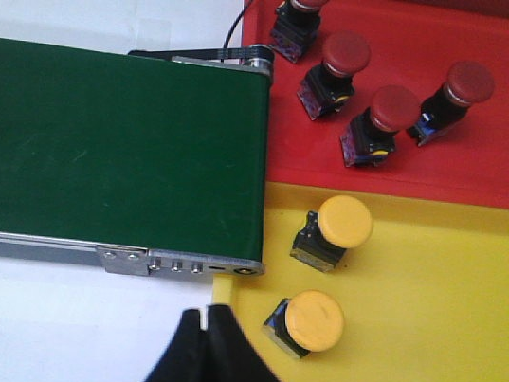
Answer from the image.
**Along the approach vector, what's the offset from the TCP to the yellow tray near (433,379)? A rough figure will do. Don't use digits.**
Eight inches.

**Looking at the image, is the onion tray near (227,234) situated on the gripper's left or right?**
Not in view.

